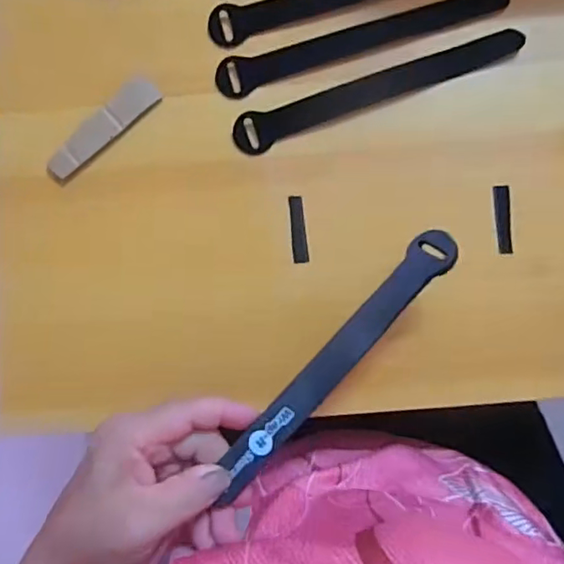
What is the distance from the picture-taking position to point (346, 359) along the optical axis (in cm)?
32.4

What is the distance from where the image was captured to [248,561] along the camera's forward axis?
10.04 inches

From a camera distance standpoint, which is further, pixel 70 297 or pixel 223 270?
pixel 223 270

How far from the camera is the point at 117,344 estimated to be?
1.598 feet

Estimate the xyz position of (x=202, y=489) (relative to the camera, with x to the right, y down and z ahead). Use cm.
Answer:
(-4.2, 11.0, 29.9)

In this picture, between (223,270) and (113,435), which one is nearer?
(113,435)

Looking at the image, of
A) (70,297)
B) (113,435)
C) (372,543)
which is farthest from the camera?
(70,297)

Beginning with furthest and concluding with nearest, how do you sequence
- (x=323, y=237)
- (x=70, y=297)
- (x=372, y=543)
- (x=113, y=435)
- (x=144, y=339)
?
1. (x=323, y=237)
2. (x=144, y=339)
3. (x=70, y=297)
4. (x=113, y=435)
5. (x=372, y=543)

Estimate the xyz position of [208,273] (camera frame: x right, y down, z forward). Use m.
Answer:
(-0.070, -0.008, 0.540)

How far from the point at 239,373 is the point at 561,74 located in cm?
39.3

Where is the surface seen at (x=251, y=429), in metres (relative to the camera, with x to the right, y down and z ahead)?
(-0.017, 0.082, 0.312)

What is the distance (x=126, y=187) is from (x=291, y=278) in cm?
18.6

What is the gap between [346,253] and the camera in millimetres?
571

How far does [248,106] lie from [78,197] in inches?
6.19

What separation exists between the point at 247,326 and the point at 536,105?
330mm

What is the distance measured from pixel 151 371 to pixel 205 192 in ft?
0.562

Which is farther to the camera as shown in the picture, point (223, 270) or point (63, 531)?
point (223, 270)

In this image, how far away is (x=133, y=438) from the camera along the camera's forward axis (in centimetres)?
29.1

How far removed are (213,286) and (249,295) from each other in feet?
0.127

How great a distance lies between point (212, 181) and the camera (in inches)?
20.38

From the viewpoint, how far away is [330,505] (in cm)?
34.1

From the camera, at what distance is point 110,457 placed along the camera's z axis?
0.286 meters

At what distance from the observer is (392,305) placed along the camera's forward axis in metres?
0.325
